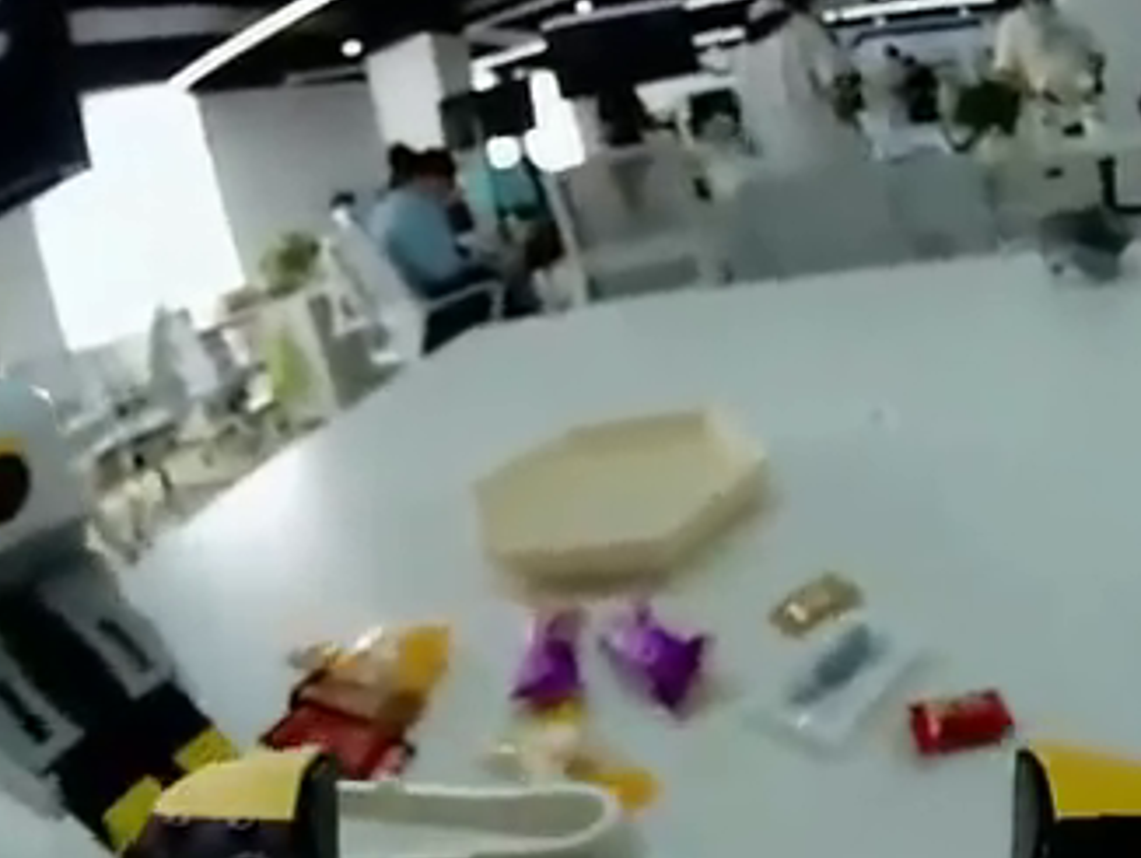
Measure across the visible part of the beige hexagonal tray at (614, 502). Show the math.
Actual span ≈ 19.7 cm
Edges: (479, 525), (763, 484)
Span in the image = sqrt((763 - 479)^2 + (525 - 484)^2) = 287 px
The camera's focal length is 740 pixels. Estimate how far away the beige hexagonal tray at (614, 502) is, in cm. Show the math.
Distance = focal length * actual span / span in the image = 740 * 19.7 / 287 = 50.8 cm
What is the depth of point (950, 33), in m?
5.463
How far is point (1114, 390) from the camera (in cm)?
52.7
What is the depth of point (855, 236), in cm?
124.7
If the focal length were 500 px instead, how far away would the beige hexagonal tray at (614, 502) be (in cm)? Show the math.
Distance = focal length * actual span / span in the image = 500 * 19.7 / 287 = 34.3 cm
